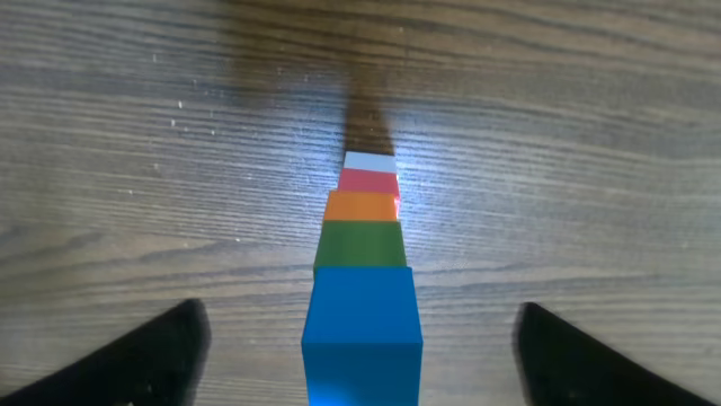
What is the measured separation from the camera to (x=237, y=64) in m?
0.175

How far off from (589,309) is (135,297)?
29.6 centimetres

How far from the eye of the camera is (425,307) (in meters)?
0.239

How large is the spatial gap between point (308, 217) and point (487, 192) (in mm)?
101

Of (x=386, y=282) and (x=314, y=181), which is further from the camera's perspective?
(x=314, y=181)

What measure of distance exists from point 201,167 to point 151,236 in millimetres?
58

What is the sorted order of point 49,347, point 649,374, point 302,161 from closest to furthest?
1. point 649,374
2. point 302,161
3. point 49,347

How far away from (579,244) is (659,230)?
44mm

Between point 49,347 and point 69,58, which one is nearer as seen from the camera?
point 69,58

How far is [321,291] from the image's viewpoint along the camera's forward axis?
10.6 centimetres

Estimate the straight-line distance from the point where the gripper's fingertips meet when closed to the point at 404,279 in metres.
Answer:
0.020

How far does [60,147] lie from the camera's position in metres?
0.196

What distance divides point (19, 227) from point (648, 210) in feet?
1.197

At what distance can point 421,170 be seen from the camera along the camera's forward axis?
0.197 metres

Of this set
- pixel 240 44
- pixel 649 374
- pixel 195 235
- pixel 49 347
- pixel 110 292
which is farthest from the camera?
pixel 49 347

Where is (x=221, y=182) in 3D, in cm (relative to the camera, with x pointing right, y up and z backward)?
(-7.6, 1.4, -20.3)

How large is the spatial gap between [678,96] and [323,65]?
0.567ft

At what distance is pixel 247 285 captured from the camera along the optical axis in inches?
9.24

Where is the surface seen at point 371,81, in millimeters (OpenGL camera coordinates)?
(6, 60, -177)

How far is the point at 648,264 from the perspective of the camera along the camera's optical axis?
0.221 meters

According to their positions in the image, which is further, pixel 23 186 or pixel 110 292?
pixel 110 292

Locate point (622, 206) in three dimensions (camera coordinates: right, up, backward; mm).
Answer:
(147, 0, -204)

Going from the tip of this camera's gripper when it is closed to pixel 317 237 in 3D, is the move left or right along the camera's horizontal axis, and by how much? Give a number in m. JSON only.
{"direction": "left", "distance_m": 0.025}

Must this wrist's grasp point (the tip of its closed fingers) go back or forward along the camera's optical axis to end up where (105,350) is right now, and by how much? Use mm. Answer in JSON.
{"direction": "back", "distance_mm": 25}

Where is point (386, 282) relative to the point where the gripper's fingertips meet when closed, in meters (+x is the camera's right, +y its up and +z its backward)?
(0.008, 0.008, -0.010)

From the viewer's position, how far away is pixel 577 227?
21.0 centimetres

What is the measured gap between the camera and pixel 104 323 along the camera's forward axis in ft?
0.827
